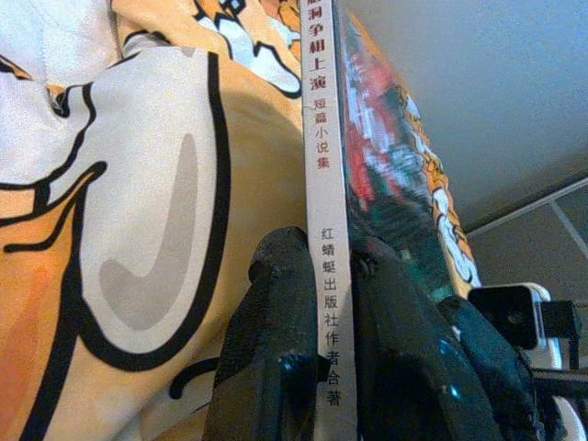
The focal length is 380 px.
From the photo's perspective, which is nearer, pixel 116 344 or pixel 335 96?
pixel 335 96

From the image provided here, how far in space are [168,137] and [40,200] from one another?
57 mm

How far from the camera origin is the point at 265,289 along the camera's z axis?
0.073 meters

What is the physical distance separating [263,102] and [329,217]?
155mm

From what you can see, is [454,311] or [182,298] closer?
[182,298]

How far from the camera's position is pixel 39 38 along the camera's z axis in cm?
22.4

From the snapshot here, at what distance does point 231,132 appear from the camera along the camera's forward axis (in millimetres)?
187

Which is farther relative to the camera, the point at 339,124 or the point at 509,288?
the point at 509,288

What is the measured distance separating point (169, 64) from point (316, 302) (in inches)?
6.68

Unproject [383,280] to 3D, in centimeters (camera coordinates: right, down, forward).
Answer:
(1.7, 1.1, 7.4)

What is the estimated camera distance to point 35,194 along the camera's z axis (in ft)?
0.495

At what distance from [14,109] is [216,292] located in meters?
0.127

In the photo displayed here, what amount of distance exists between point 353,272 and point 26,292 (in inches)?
4.46

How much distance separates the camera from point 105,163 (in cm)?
16.1

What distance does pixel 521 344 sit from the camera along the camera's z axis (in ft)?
0.761

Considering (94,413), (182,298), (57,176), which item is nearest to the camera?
(94,413)

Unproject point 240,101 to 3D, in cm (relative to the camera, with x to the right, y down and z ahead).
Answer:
(-3.1, -6.6, 20.4)

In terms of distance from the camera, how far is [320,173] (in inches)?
3.60

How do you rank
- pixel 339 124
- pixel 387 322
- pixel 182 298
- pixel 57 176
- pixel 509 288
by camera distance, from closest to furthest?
pixel 387 322, pixel 339 124, pixel 182 298, pixel 57 176, pixel 509 288

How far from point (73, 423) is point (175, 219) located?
0.246 ft

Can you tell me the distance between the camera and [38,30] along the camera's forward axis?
22.6cm

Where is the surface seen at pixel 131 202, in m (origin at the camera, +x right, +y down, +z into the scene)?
(-0.065, -0.008, 0.147)

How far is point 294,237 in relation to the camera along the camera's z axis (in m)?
0.091
